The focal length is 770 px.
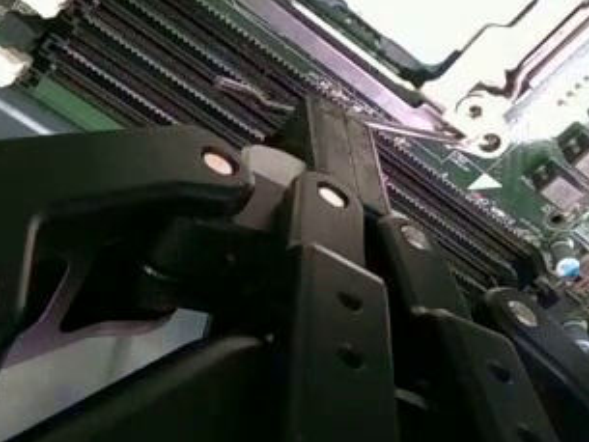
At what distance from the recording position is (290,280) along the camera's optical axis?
9.6cm

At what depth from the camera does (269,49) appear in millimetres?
181

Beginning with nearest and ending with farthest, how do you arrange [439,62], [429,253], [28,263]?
[28,263] → [429,253] → [439,62]

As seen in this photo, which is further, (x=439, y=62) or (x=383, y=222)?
(x=439, y=62)

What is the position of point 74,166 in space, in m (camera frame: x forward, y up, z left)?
(0.098, 0.007, 0.028)

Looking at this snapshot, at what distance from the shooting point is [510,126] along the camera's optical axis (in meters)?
0.193

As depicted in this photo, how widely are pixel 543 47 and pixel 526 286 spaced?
0.067 m

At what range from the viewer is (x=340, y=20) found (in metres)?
0.175

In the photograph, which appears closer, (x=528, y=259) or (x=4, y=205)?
(x=4, y=205)

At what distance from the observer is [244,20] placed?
177 millimetres

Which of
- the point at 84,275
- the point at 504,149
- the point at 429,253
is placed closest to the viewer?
the point at 84,275

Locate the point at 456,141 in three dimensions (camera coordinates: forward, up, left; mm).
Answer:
(192, 20, -40)

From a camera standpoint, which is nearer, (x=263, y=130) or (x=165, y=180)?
(x=165, y=180)

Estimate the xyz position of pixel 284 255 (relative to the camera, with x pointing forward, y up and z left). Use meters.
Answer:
(0.104, -0.005, 0.001)

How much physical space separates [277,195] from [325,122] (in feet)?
0.104

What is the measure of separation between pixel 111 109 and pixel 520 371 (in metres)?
0.125

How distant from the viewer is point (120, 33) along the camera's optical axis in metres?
0.177

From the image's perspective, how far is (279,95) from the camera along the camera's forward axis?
0.187 meters

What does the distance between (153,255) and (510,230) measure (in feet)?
0.425

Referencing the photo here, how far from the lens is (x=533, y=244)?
0.703 ft

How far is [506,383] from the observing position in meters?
0.095

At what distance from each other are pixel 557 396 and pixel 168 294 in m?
0.057
